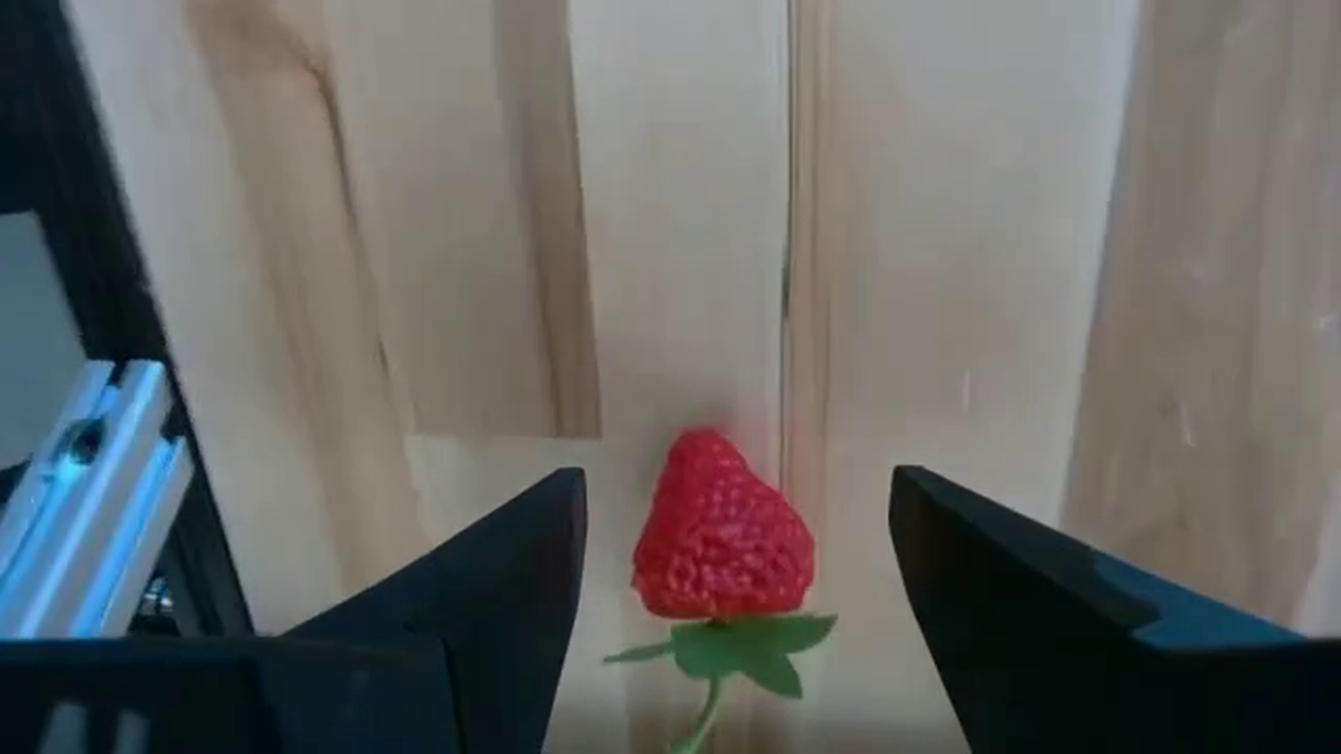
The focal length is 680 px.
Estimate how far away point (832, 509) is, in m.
0.140
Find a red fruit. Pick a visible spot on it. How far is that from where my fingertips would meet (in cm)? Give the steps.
Where the fingertips would meet: pixel (744, 498), depth ≈ 10.9 cm
Red fruit: pixel (723, 556), depth ≈ 11.4 cm
Forward = object depth - fingertip depth = 11.4 - 10.9 = 0.5 cm
Right of the fingertips ≈ -0.3 cm
Down from the fingertips ≈ 1.1 cm
Distance = √(forward² + right² + down²) = √(0.5² + (-0.3)² + 1.1²) = 1.2 cm
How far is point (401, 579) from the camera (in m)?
0.069
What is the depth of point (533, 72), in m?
0.120
